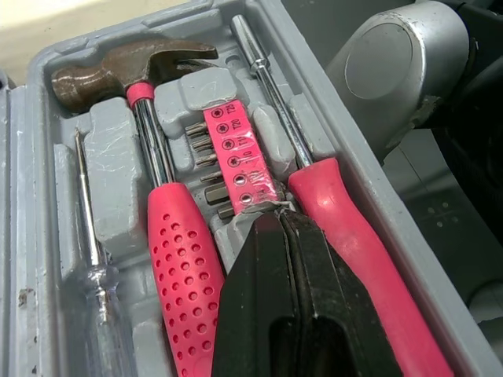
### Viewing this photo the right way up, on which side of the pink-handled screwdriver @ 346,227 does the hammer @ 149,157 appear: left or right?
left

### Which direction, right or left from the camera's perspective, does the hammer @ 149,157 travel if someone pushes it directly away from the pink-handled screwdriver @ 346,227?
left

